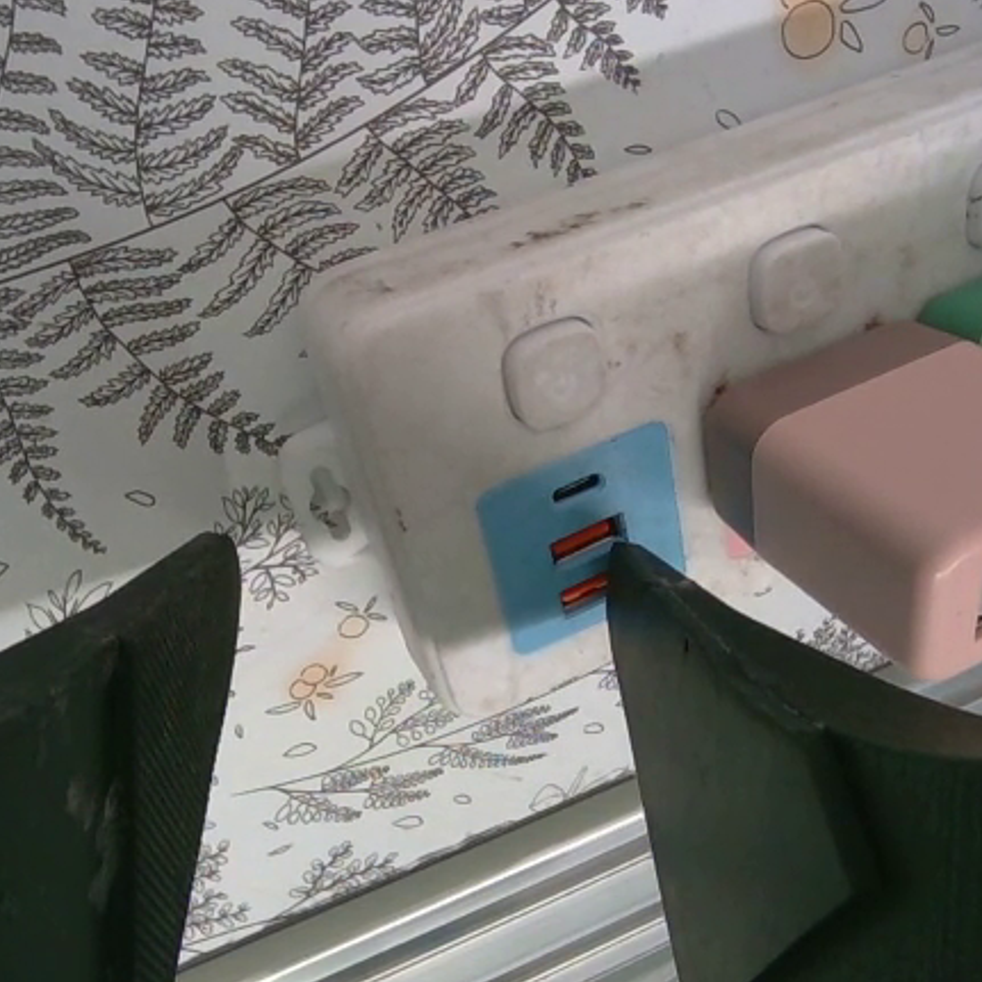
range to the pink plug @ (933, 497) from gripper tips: 0.08 m.
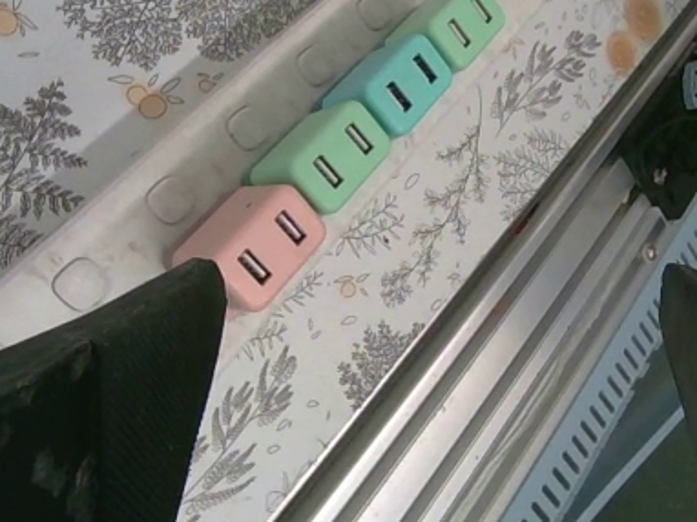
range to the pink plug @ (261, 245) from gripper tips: 0.10 m.
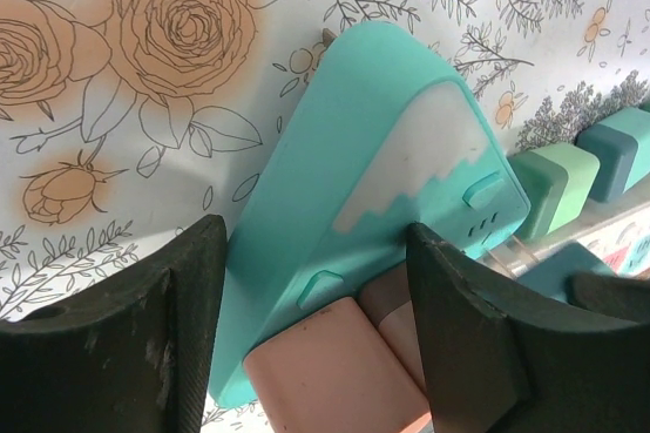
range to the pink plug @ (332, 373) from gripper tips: 0.04 m.
